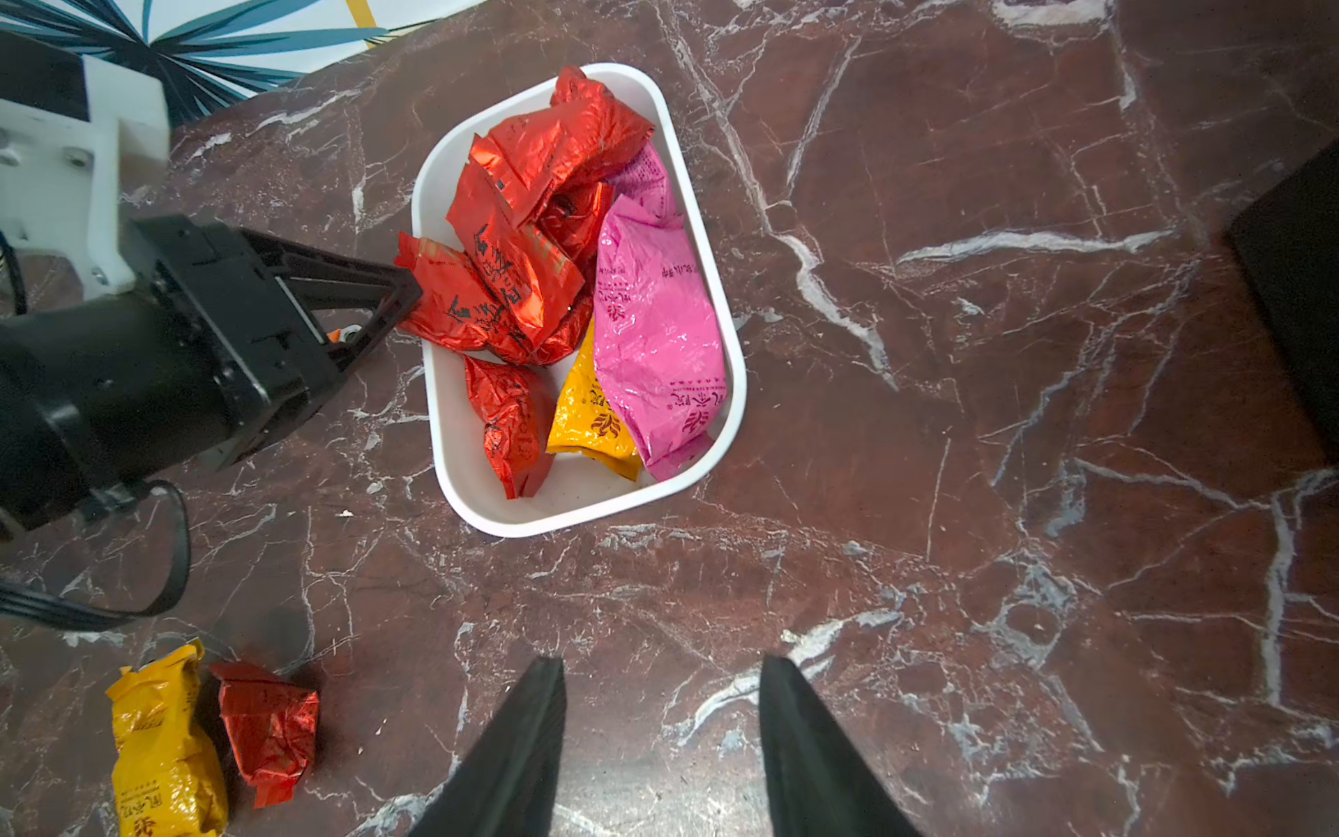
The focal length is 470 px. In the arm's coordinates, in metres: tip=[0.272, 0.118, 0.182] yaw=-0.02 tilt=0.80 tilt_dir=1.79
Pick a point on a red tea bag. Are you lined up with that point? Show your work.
Red tea bag: at (532, 277)
Where the gripper would land, going straight down: (735, 616)
Offset right in the picture ≈ -0.095 m
Offset up in the picture ≈ 0.163 m
Picture right, in the arm's axes = (cos(yaw), sin(yaw)) = (cos(-0.02), sin(-0.02)) = (1.000, -0.020)
Picture up, in the arm's axes = (-sin(yaw), cos(yaw)) = (0.020, 1.000)
Move = offset right × picture right + offset up × picture up = -0.095 × (1.000, -0.020) + 0.163 × (0.020, 1.000) = (-0.092, 0.165) m
Goal = tip + move = (0.272, 0.118) + (-0.092, 0.165) = (0.180, 0.283) m
Length of the move = √((-0.092)² + 0.165²) = 0.189 m
Lined up (within 0.02 m)? 0.189 ≥ 0.02, so no
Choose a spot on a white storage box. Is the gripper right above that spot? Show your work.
White storage box: at (579, 483)
Where the gripper would land, going straight down: (735, 616)
Offset right in the picture ≈ -0.091 m
Offset up in the picture ≈ 0.069 m
Picture right, in the arm's axes = (cos(yaw), sin(yaw)) = (cos(-0.02), sin(-0.02)) = (1.000, -0.020)
Picture up, in the arm's axes = (-sin(yaw), cos(yaw)) = (0.020, 1.000)
Move = offset right × picture right + offset up × picture up = -0.091 × (1.000, -0.020) + 0.069 × (0.020, 1.000) = (-0.090, 0.071) m
Goal = tip + move = (0.272, 0.118) + (-0.090, 0.071) = (0.182, 0.189) m
Length of the move = √((-0.090)² + 0.071²) = 0.115 m
Lined up (within 0.02 m)? 0.115 ≥ 0.02, so no
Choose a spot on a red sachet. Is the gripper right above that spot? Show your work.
Red sachet: at (513, 402)
Where the gripper would land, going straight down: (735, 616)
Offset right in the picture ≈ -0.110 m
Offset up in the picture ≈ 0.103 m
Picture right, in the arm's axes = (cos(yaw), sin(yaw)) = (cos(-0.02), sin(-0.02)) = (1.000, -0.020)
Picture up, in the arm's axes = (-sin(yaw), cos(yaw)) = (0.020, 1.000)
Move = offset right × picture right + offset up × picture up = -0.110 × (1.000, -0.020) + 0.103 × (0.020, 1.000) = (-0.108, 0.105) m
Goal = tip + move = (0.272, 0.118) + (-0.108, 0.105) = (0.164, 0.223) m
Length of the move = √((-0.108)² + 0.105²) = 0.151 m
Lined up (within 0.02 m)? 0.151 ≥ 0.02, so no
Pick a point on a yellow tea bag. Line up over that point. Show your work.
Yellow tea bag: at (164, 774)
Where the gripper would land, going straight down: (735, 616)
Offset right in the picture ≈ -0.330 m
Offset up in the picture ≈ -0.086 m
Picture right, in the arm's axes = (cos(yaw), sin(yaw)) = (cos(-0.02), sin(-0.02)) = (1.000, -0.020)
Picture up, in the arm's axes = (-sin(yaw), cos(yaw)) = (0.020, 1.000)
Move = offset right × picture right + offset up × picture up = -0.330 × (1.000, -0.020) + (-0.086) × (0.020, 1.000) = (-0.332, -0.079) m
Goal = tip + move = (0.272, 0.118) + (-0.332, -0.079) = (-0.060, 0.039) m
Length of the move = √((-0.332)² + (-0.079)²) = 0.341 m
Lined up before the move (within 0.02 m)? 0.341 ≥ 0.02, so no
